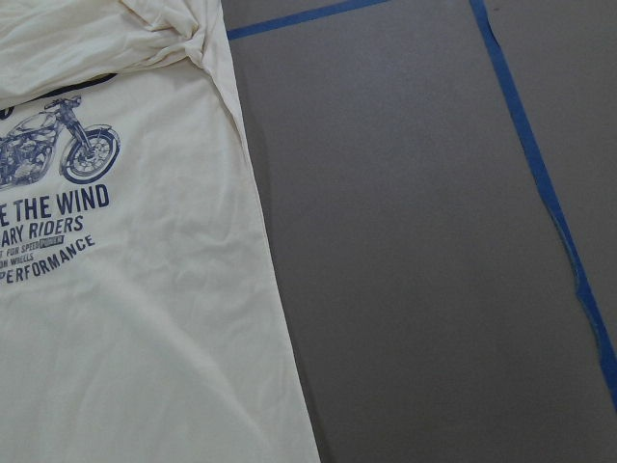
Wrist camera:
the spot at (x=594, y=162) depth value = 11 inches
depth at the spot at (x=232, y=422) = 11 inches
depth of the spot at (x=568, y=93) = 12 inches
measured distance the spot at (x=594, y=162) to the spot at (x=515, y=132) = 2 inches
